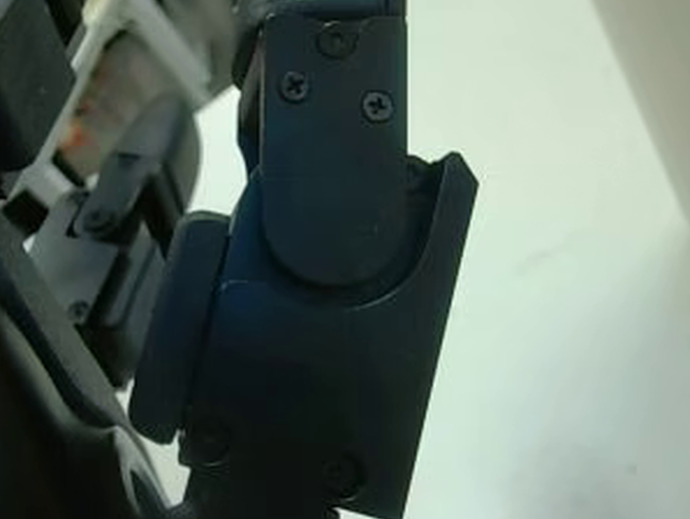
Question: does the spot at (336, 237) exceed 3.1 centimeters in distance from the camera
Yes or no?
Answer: Yes

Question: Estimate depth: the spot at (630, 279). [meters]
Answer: 0.232 meters

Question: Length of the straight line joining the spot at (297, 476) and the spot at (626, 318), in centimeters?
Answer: 17.2 centimeters

